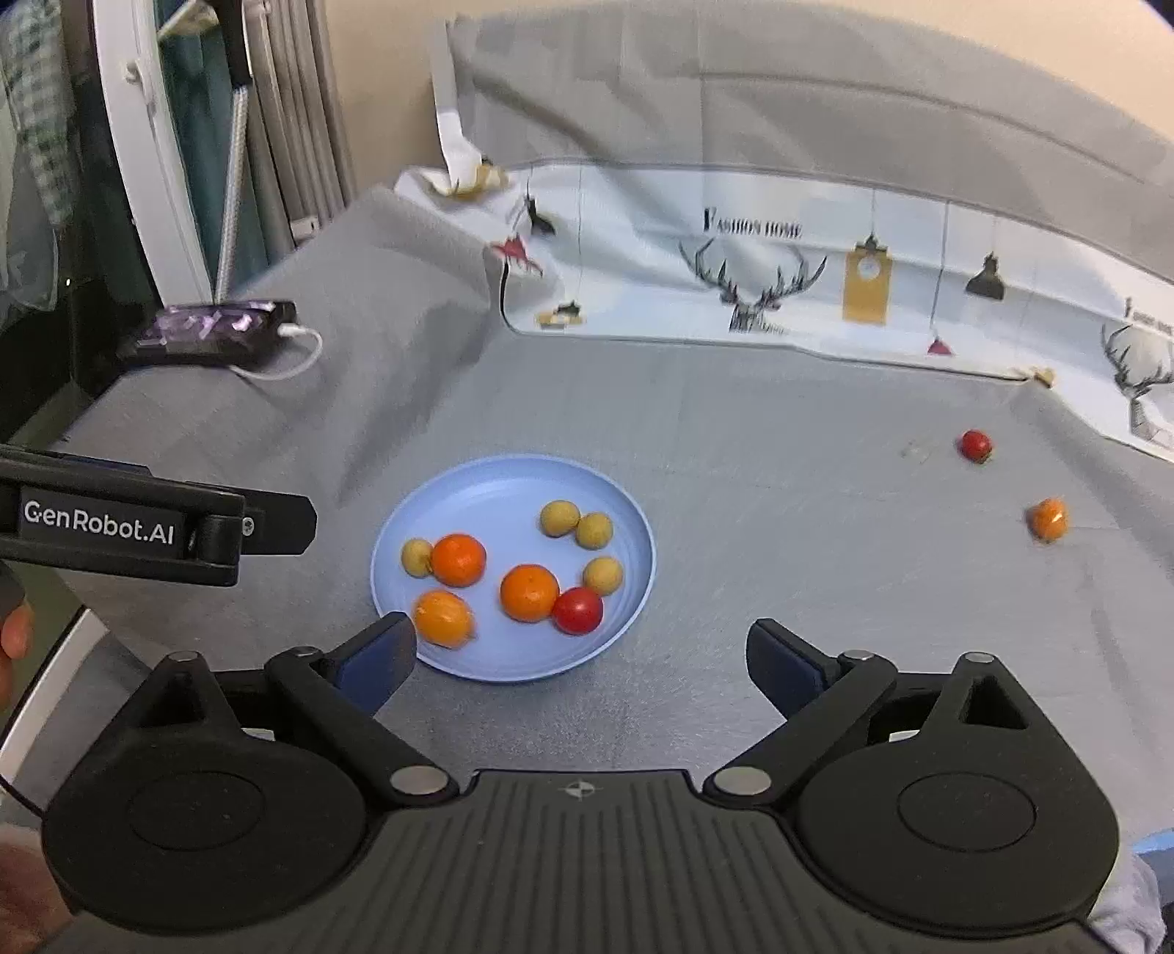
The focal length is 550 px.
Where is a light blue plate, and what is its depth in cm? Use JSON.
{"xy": [514, 478], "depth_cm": 44.0}
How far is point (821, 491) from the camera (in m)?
0.436
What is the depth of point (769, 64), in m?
0.483
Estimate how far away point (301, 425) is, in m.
0.372
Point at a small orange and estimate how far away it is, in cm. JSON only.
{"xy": [1048, 519], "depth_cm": 36.9}
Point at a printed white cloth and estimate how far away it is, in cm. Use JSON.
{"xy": [844, 279], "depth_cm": 60.5}
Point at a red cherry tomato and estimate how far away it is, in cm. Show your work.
Location: (578, 610)
Endpoints: (552, 610), (603, 610)
Size in the image = 603 - 552 = 51 px
Actual size ≈ 3.2 cm
Depth = focal length × actual size / size in the image = 550 × 3.2 / 51 = 34.5 cm
